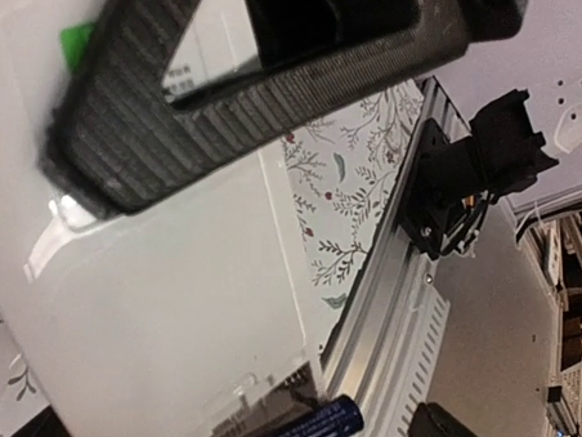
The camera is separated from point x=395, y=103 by 50.2 cm.
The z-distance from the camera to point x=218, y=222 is 6.9 cm.
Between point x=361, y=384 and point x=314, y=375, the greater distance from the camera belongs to point x=361, y=384.
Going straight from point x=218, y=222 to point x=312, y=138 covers 30.8 cm.
